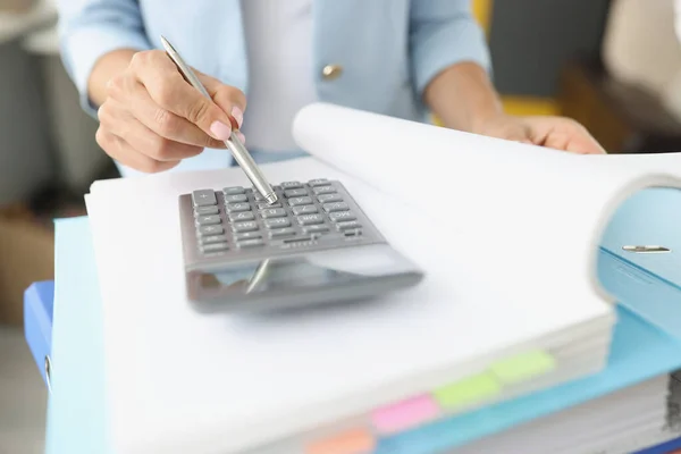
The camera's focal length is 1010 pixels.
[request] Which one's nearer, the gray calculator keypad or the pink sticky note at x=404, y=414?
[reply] pink sticky note
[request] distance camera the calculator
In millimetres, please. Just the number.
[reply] 505
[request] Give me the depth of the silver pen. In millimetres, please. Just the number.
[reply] 605
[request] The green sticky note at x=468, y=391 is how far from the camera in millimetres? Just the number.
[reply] 442
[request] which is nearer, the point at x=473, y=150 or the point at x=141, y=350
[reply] point at x=141, y=350
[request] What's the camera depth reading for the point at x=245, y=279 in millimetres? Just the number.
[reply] 474
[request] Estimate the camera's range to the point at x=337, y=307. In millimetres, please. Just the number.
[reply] 483
